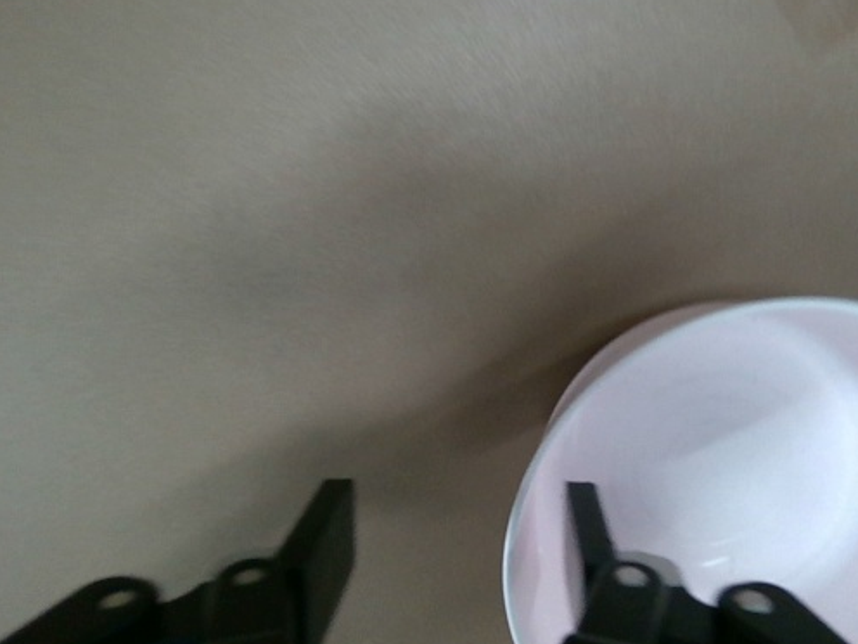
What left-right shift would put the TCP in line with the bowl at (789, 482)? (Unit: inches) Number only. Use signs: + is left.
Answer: -3.6
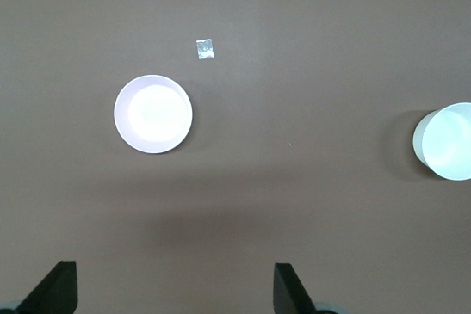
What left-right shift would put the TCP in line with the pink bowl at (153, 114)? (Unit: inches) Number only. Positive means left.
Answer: 2.5
